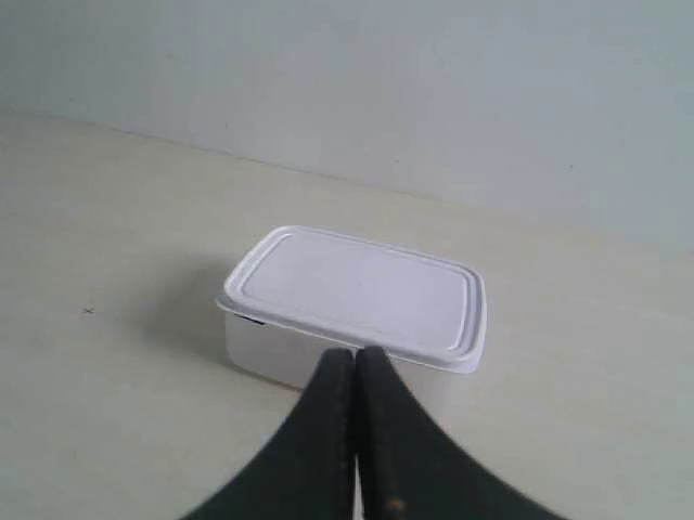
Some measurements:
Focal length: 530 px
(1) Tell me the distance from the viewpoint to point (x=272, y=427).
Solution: 13.9 in
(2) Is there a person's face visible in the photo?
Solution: No, there isn't.
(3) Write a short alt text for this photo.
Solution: Dark gripper fingers in front of a lidded container on a plain surface.
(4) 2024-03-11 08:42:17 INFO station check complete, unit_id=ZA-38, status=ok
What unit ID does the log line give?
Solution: ZA-38
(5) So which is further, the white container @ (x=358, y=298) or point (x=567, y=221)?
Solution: Point (x=567, y=221)
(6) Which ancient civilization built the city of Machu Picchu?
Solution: The Inca
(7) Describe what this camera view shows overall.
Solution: A pale, rounded rectangular container with a lid sits on a light, plain surface in front of a pale wall. The dark fingers of a gripper reach in from the bottom of the view. There is a small dark mark on the surface to the left of the container.
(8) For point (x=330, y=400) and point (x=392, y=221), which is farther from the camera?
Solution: Point (x=392, y=221)
